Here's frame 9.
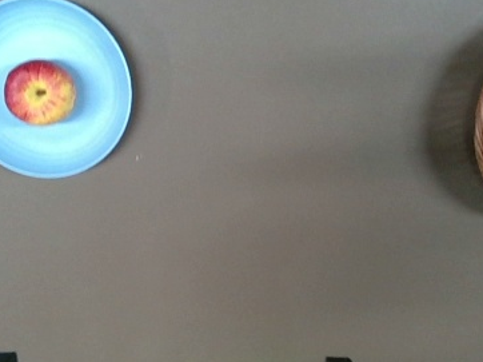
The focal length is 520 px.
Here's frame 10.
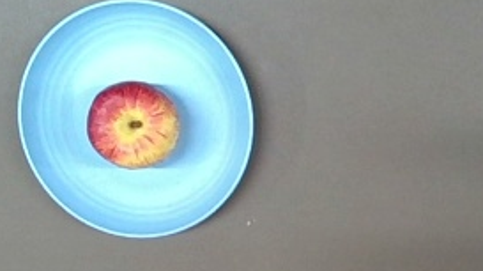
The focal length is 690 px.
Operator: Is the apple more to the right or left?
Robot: left
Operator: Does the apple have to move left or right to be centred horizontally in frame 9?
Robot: right
